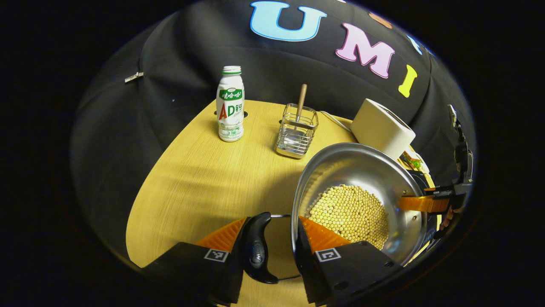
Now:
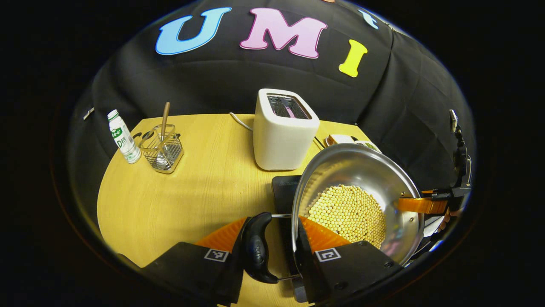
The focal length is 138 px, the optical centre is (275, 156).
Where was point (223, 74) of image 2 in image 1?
[317, 74]
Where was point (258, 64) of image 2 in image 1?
[347, 73]
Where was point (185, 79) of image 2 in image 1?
[279, 68]
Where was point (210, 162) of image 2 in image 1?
hidden
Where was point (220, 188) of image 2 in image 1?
hidden
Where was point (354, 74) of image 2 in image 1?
[407, 95]
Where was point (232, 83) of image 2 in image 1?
[323, 85]
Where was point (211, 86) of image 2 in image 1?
[304, 83]
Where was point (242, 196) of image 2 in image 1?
hidden
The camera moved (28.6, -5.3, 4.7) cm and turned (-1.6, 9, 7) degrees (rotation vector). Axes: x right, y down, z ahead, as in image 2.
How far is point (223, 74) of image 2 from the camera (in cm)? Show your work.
Same point in image 1: (317, 74)
Lens distortion: too large to triangulate
Depth by eye: about 46.6 cm
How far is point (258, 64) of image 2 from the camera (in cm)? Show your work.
Same point in image 1: (347, 73)
Lens distortion: too large to triangulate
Depth by eye: about 46.8 cm
